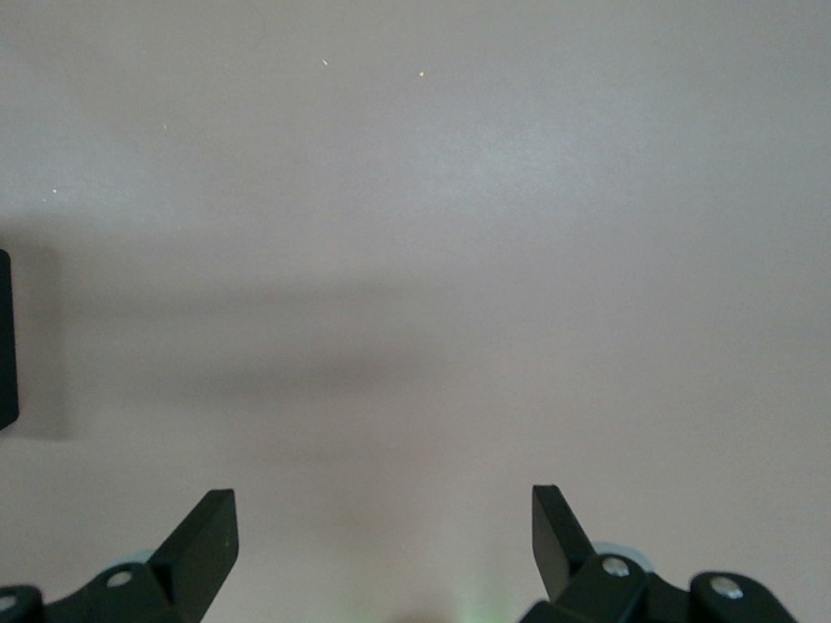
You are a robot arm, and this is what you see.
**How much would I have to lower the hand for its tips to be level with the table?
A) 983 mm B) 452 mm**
B)

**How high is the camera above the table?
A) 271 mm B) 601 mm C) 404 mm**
B)

